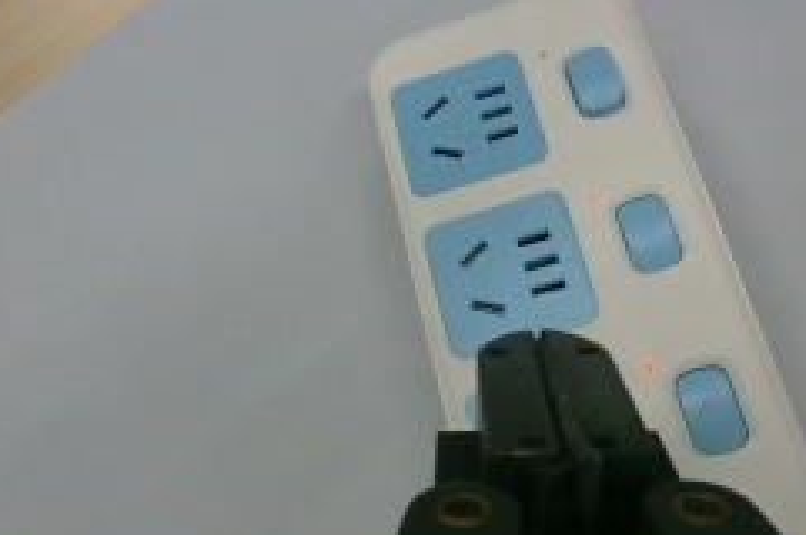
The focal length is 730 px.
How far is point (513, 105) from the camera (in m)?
0.180
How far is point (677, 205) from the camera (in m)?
0.166
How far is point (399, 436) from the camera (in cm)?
19.3
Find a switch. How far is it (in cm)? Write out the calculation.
Position in the image: (714, 406)
Edges: (698, 370), (725, 452)
Apparent span = sqrt((725 - 698)^2 + (452 - 370)^2) = 86 px
Real span ≈ 1.8 cm
Depth = focal length * real span / apparent span = 730 * 1.8 / 86 = 15.3 cm
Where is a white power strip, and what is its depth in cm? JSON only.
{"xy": [623, 309], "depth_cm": 16.1}
